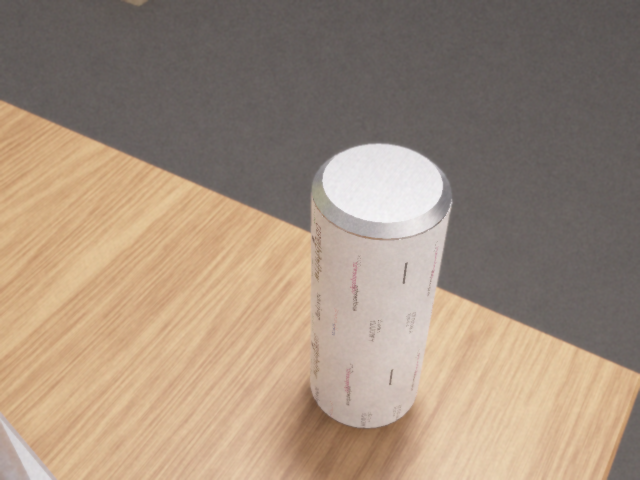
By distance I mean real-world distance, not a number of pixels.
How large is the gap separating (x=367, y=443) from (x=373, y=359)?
0.193ft

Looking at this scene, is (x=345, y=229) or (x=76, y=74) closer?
(x=345, y=229)

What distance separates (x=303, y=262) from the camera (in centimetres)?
44.5

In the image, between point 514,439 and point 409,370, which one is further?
point 514,439

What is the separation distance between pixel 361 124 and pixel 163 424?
4.571 feet

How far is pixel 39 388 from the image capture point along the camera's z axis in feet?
1.252

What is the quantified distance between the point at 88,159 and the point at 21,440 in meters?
0.215

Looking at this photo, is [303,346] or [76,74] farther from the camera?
[76,74]

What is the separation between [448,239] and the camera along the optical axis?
4.779 ft

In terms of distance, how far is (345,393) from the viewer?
0.347 m

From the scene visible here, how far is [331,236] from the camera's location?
0.285m

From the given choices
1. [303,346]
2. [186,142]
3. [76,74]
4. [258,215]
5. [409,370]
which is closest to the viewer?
[409,370]

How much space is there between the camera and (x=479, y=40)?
1.967m

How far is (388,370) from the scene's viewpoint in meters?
0.332

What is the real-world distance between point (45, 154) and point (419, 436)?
309 millimetres

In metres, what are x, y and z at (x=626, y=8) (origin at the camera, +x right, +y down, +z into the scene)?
(0.829, -0.626, 2.095)

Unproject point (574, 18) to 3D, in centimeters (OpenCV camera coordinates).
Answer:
(67.5, -58.7, 205.3)

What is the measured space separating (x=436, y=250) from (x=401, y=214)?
0.025 meters

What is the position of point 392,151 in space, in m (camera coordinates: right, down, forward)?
(0.028, -0.035, 0.303)

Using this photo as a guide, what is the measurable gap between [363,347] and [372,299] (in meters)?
0.031

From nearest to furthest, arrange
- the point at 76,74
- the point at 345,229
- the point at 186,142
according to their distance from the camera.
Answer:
the point at 345,229
the point at 186,142
the point at 76,74

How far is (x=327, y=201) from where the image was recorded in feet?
0.930

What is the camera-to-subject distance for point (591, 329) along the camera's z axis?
1308 millimetres
